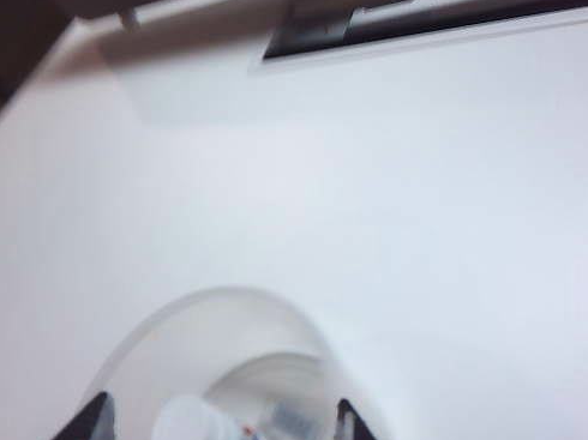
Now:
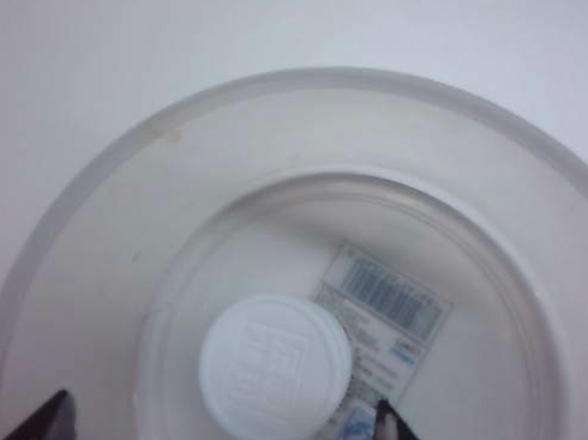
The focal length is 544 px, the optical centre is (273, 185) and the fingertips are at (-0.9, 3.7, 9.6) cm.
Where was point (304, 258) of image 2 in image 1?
[251, 407]
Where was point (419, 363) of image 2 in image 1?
out of view
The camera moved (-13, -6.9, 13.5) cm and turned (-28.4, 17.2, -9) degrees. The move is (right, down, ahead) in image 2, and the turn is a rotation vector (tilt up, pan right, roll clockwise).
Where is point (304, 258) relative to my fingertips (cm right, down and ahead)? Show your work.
Same point in image 1: (251, 407)
Lens distortion: small
Corrected for the turn = (251, 407) rotated by (28.4, -17.2, 9) degrees = (71, 110)
Shift in x = 71 - 304 = -233 px
Pixels from centre = 71 - 273 = -202 px
Depth = (focal length * move right - pixels from centre * move ahead) / shift = (544 * (-13) - (-202) * 13.5) / (-233) = (-7072 - (-2727)) / (-233) = -4345 / (-233) = 18.6 cm
Right of the camera = (x - centre x) * depth / focal length = (304 - 273) * 18.6 / 544 = 1.1 cm
Down from the camera = (y - centre y) * depth / focal length = (258 - 185) * 18.6 / 544 = 2.5 cm
Offset = (right, down, depth) - fingertips = (1.1, 2.5, 18.6) - (-0.9, 3.7, 9.6) = (2.0, -1.2, 9.0) cm
Is that point where the fingertips would close? no
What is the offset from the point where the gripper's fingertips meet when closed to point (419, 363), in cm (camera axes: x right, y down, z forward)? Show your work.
Same point in image 1: out of view, so can't triangulate
Depth: about 17.3 cm
Right of the camera = (x - centre x) * depth / focal length = (419 - 273) * 17.3 / 544 = 4.6 cm
Down from the camera = (y - centre y) * depth / focal length = (363 - 185) * 17.3 / 544 = 5.7 cm
Offset = (right, down, depth) - fingertips = (4.6, 5.7, 17.3) - (-0.9, 3.7, 9.6) = (5.5, 2.0, 7.7) cm
Is that point where the fingertips would close? no
